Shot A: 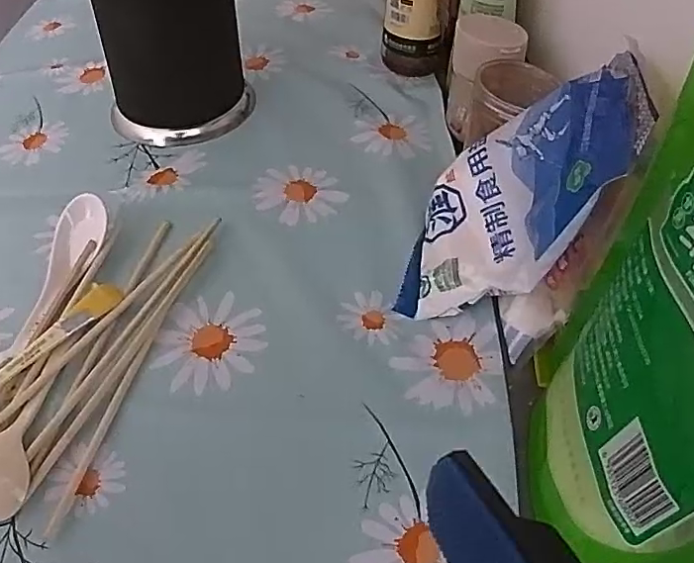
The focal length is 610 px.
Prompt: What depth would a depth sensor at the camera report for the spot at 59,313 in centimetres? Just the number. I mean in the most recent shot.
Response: 33.2

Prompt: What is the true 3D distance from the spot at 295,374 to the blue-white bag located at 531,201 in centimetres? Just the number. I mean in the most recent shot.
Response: 15.8

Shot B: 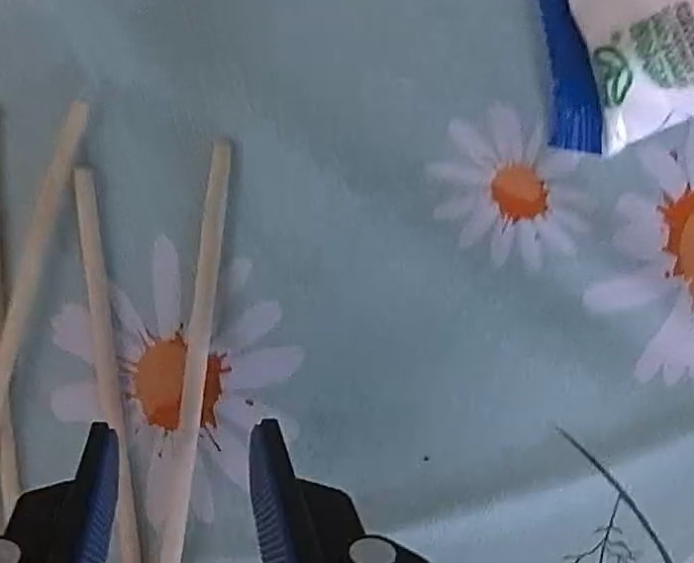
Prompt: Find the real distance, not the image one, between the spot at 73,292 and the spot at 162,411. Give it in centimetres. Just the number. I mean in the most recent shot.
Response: 3.8

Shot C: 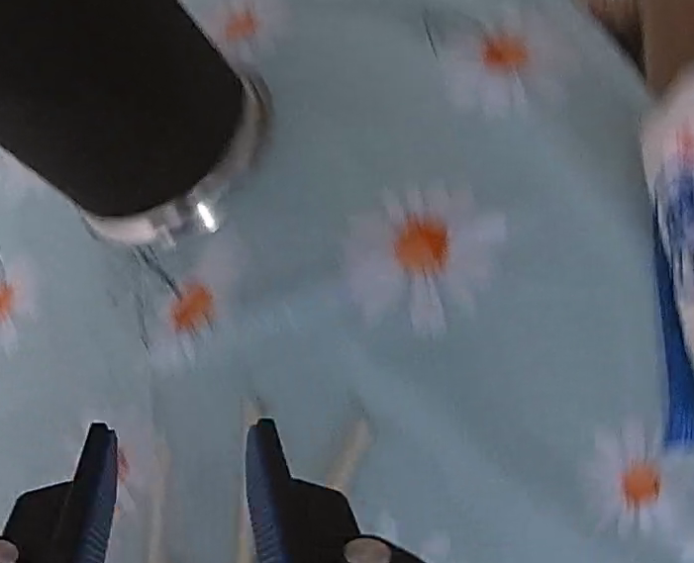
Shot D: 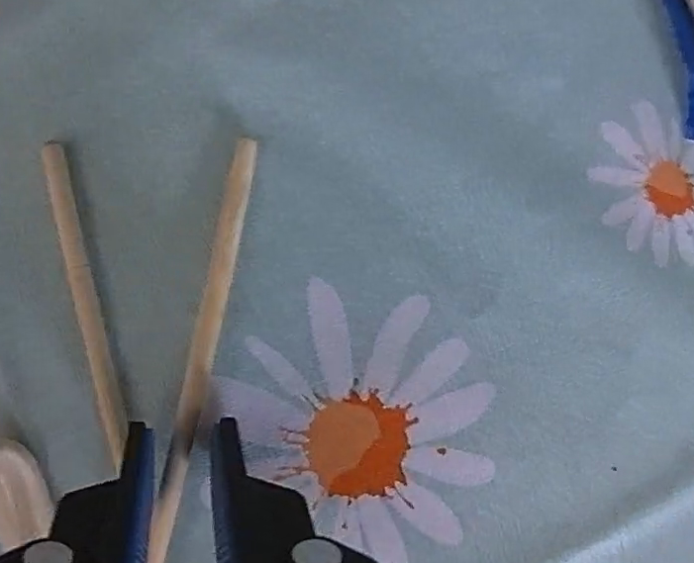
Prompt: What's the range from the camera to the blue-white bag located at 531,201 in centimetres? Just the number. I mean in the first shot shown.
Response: 31.8

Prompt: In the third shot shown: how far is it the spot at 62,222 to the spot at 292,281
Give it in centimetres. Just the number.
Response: 15.6

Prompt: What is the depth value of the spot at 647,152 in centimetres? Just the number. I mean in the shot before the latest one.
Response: 18.9

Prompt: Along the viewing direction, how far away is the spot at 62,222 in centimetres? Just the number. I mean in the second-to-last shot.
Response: 31.3

